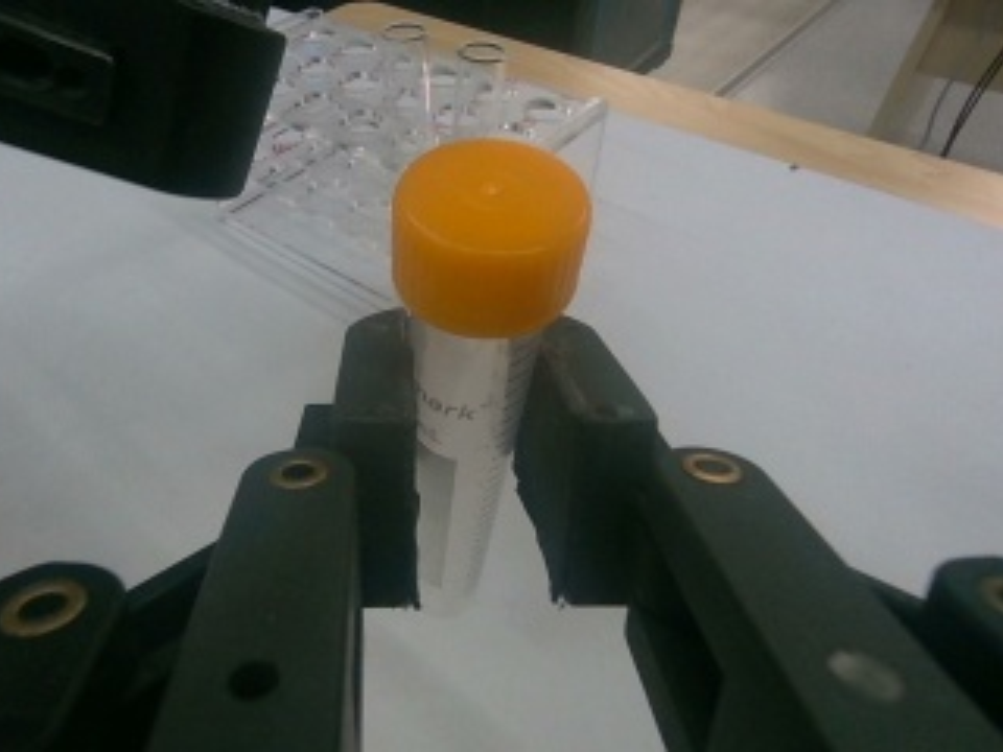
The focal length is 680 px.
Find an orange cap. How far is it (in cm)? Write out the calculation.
Position in the image: (493, 208)
Edge pixels: (492, 139), (492, 336)
Size in pixels = 336 - 139 = 197 px
Physical size ≈ 1.9 cm
Distance from the camera = focal length × physical size / size in pixels = 680 × 1.9 / 197 = 6.6 cm
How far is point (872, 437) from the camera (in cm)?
23.4
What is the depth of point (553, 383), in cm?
8.3
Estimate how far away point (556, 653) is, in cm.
18.6
